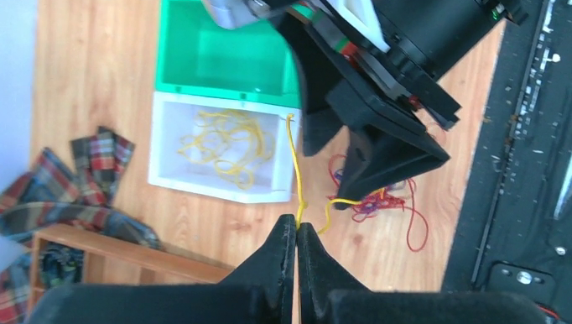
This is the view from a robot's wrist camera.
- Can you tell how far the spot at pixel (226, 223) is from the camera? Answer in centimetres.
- 53.9 cm
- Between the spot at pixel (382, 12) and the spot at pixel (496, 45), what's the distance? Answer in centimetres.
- 32.8 cm
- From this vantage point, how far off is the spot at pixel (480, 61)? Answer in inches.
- 16.6 in
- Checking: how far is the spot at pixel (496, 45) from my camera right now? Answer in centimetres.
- 41.5 cm
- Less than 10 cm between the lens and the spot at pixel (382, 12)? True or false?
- false
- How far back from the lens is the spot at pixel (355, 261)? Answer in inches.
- 19.0 in
